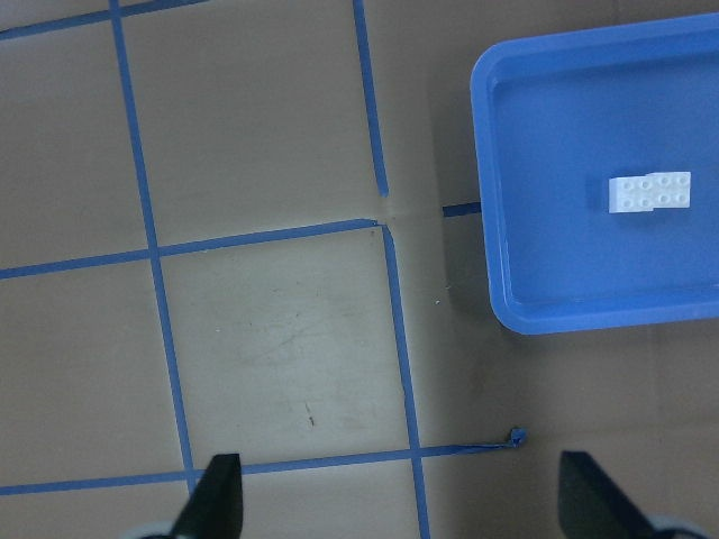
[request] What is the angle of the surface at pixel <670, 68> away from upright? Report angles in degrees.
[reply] Roughly 89°
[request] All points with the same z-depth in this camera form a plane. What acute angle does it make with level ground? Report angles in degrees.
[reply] Roughly 7°
